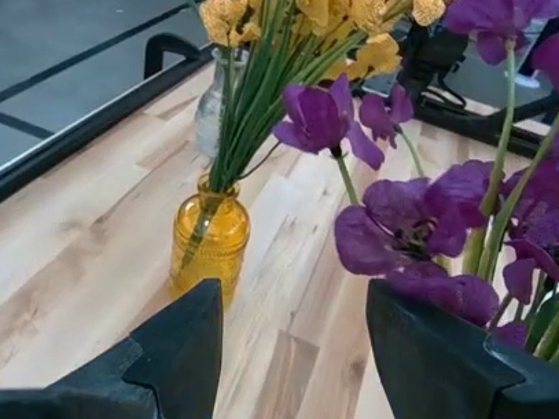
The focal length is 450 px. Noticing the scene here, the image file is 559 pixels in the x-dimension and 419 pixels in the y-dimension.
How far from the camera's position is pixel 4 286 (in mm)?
364

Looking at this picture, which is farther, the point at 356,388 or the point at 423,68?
the point at 423,68

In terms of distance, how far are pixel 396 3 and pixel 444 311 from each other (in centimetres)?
19.2

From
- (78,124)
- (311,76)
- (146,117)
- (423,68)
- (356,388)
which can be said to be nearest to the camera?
(311,76)

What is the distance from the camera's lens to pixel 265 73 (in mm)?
272

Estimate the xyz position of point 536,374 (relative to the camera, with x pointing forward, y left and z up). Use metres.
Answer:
(0.063, -0.036, -0.023)

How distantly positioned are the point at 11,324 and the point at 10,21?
3053 mm

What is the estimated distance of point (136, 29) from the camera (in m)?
3.011

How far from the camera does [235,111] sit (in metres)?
0.294

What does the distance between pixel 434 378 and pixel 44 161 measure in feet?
1.690

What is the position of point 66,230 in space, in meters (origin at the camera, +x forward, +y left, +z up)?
(0.432, 0.213, -0.021)

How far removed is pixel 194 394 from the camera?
76 mm

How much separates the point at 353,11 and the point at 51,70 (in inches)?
99.66

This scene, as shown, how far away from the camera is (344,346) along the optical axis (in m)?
0.403

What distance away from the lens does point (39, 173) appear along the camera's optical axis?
1.580 feet

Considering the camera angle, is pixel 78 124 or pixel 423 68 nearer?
pixel 78 124

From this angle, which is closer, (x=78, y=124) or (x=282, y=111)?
(x=282, y=111)

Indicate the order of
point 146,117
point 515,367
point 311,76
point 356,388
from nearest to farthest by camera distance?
point 515,367, point 311,76, point 356,388, point 146,117

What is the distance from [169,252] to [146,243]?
0.026 meters

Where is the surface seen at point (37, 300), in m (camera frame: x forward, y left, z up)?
(0.363, 0.205, -0.077)

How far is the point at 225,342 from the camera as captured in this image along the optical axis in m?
0.375

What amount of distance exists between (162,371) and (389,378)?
0.052m

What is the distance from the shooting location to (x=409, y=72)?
2.604 feet
